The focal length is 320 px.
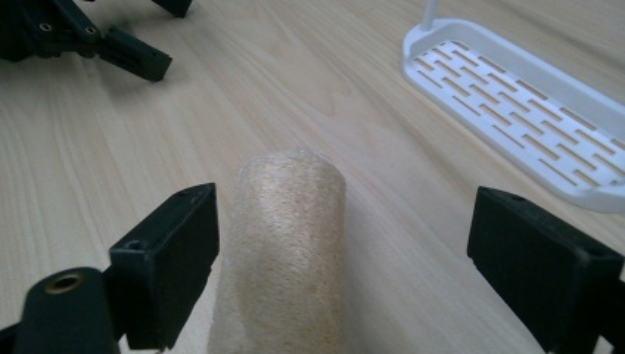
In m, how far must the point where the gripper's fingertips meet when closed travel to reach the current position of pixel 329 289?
0.036

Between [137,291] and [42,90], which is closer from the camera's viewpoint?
[137,291]

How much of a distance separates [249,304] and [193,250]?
3.6cm

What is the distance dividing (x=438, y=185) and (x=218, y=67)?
0.585 ft

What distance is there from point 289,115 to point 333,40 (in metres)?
0.085

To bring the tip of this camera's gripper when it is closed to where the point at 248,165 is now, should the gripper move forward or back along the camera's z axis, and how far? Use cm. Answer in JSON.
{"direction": "forward", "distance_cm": 2.7}

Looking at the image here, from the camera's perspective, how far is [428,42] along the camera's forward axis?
0.231 meters

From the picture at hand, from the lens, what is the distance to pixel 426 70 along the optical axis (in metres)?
0.226

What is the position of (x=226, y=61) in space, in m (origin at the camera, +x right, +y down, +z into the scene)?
(-0.066, -0.089, 0.246)

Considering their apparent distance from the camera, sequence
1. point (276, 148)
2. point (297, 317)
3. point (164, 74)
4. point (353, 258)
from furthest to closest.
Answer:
point (164, 74)
point (276, 148)
point (353, 258)
point (297, 317)

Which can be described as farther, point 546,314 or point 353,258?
point 353,258

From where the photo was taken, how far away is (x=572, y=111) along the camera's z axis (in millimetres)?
197

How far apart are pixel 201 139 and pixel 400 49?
16.0 cm

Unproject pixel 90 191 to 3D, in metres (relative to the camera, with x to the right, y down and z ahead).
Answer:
(-0.131, 0.008, 0.189)

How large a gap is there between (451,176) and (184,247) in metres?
0.153

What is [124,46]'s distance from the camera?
208mm

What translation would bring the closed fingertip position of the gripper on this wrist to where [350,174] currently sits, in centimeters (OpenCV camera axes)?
(1.3, -0.8, 7.2)

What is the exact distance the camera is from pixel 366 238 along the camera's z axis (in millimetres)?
164

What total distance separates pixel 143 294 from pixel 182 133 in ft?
0.538

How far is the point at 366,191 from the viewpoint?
0.178 metres

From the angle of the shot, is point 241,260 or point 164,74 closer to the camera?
point 241,260

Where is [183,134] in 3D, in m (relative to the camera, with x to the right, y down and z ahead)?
(-0.084, -0.027, 0.208)

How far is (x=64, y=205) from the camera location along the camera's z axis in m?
0.184

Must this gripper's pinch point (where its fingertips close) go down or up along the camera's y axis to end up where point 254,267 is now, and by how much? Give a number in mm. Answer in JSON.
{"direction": "down", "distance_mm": 25}

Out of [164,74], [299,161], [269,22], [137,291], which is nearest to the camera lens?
[137,291]

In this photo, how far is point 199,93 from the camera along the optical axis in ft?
0.750

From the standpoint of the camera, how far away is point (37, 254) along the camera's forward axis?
16.9 cm
